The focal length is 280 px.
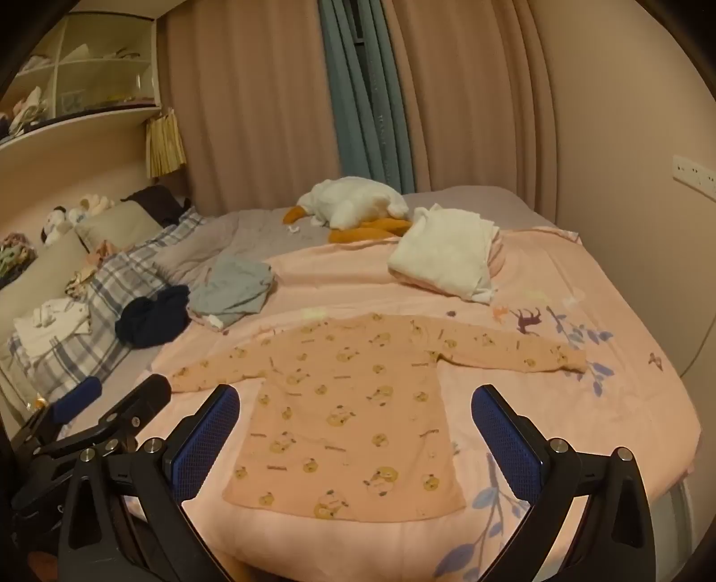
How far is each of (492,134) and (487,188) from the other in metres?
0.32

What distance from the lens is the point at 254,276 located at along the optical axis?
31.77 inches

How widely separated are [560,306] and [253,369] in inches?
30.07

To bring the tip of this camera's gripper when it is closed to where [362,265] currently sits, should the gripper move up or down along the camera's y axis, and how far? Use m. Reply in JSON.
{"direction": "up", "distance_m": 0.157}

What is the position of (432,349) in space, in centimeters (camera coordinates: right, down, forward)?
(15.2, 8.8, 54.5)

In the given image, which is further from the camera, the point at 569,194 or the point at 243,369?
the point at 569,194

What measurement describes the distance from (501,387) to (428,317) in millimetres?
248

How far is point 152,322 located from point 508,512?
3.138ft

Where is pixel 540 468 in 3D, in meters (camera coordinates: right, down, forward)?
(0.054, 0.047, 0.057)

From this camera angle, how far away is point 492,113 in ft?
3.53

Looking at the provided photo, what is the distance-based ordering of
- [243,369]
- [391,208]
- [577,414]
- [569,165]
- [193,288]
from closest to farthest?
[577,414] < [243,369] < [193,288] < [391,208] < [569,165]

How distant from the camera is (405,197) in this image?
4.363 feet

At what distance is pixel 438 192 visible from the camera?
133.2 cm

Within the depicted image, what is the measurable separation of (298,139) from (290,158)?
0.12 meters

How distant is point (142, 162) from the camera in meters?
1.13

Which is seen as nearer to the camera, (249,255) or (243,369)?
(243,369)

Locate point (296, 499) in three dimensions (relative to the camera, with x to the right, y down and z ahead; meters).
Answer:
(-0.088, 0.275, 0.314)

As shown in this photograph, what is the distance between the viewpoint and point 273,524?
0.923 feet

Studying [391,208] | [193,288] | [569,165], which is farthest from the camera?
[569,165]

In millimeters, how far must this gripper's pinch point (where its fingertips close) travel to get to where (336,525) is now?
297

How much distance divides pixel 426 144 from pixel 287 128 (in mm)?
749

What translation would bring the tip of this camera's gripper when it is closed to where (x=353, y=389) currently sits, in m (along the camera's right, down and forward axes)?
(-0.009, 0.116, 0.360)

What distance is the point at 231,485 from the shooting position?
1.092 feet

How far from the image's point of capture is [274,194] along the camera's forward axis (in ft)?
4.73

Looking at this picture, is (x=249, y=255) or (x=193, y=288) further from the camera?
(x=249, y=255)

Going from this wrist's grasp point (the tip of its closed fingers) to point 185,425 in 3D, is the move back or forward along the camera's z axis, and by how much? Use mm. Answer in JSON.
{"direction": "back", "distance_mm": 52}

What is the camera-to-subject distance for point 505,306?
0.61m
